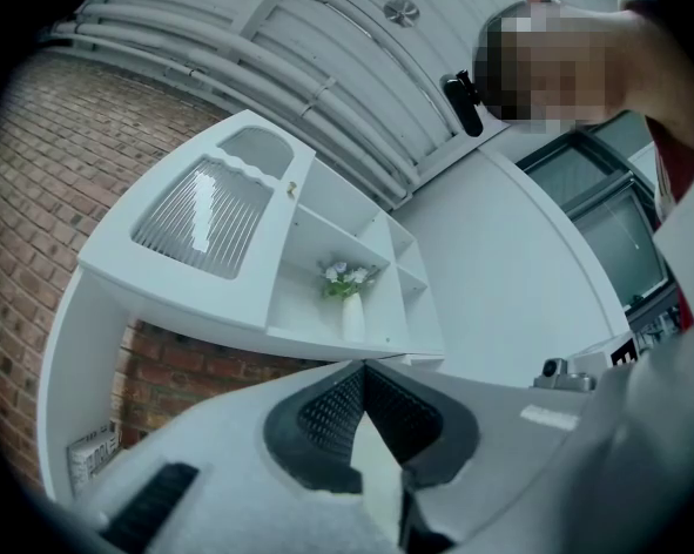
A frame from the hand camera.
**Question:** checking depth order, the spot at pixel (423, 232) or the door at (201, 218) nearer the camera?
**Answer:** door at (201, 218)

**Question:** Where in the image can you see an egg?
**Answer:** no egg visible

